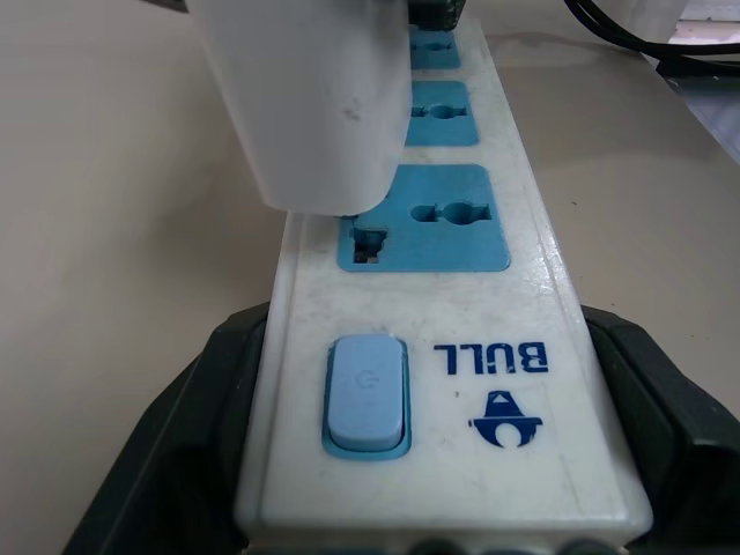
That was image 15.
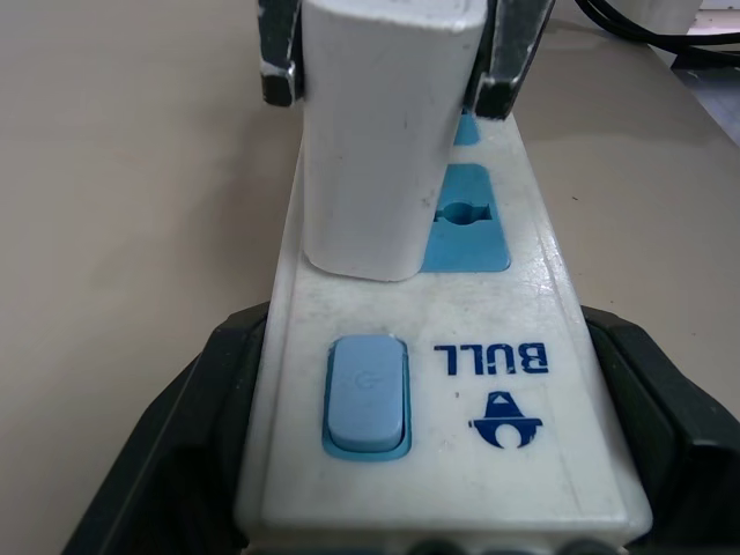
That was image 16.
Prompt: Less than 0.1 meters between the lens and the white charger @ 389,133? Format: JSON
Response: {"estimate": true}

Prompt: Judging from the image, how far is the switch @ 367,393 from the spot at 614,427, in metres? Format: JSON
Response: {"estimate_m": 0.039}

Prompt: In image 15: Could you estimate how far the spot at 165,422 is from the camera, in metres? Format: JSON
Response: {"estimate_m": 0.060}

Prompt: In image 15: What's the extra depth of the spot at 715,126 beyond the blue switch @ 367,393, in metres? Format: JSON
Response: {"estimate_m": 0.120}

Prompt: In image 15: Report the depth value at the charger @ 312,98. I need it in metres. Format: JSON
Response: {"estimate_m": 0.058}

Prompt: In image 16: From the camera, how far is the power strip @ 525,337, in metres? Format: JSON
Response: {"estimate_m": 0.077}

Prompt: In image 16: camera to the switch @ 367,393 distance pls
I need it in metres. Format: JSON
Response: {"estimate_m": 0.069}

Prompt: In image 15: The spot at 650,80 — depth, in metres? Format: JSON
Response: {"estimate_m": 0.207}

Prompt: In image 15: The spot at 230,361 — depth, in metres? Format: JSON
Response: {"estimate_m": 0.069}

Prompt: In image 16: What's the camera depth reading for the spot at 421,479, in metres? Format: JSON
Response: {"estimate_m": 0.064}

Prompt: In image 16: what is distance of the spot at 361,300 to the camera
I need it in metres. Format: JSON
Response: {"estimate_m": 0.082}

